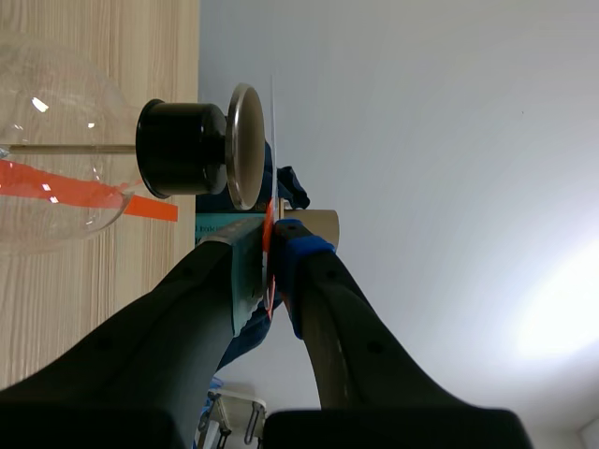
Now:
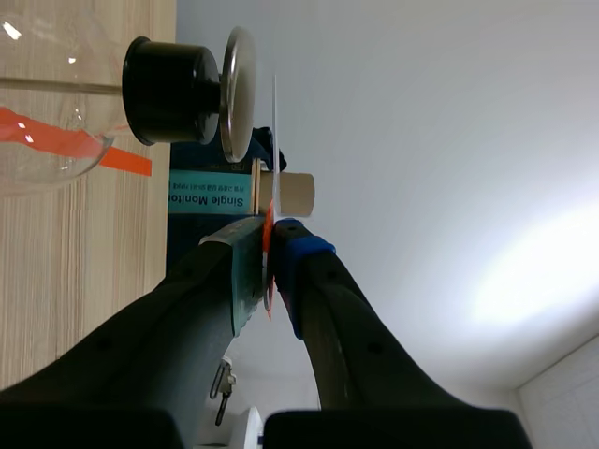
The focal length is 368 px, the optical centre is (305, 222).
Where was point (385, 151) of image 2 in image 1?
[409, 181]
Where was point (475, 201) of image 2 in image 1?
[508, 227]
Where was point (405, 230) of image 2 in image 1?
[437, 261]
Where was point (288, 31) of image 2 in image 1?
[306, 74]
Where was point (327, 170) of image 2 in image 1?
[352, 204]
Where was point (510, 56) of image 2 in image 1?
[530, 80]
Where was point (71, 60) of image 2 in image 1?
[90, 125]
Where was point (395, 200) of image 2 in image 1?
[424, 231]
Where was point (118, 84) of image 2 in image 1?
[134, 143]
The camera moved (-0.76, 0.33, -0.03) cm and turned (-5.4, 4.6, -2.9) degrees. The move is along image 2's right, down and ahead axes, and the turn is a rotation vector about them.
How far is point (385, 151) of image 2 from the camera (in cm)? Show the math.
In image 1: (409, 181)
Lens distortion: small
Corrected for the turn = (409, 181) rotated by (5.4, -4.6, 2.9) degrees = (382, 151)
Shift in x = 382 - 385 = -3 px, too small to triangulate
Depth ≈ 109.3 cm
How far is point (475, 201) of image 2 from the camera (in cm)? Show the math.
In image 1: (508, 227)
Lens distortion: small
Corrected for the turn = (508, 227) rotated by (5.4, -4.6, 2.9) degrees = (472, 202)
Shift in x = 472 - 475 = -3 px, too small to triangulate
Depth ≈ 121.8 cm
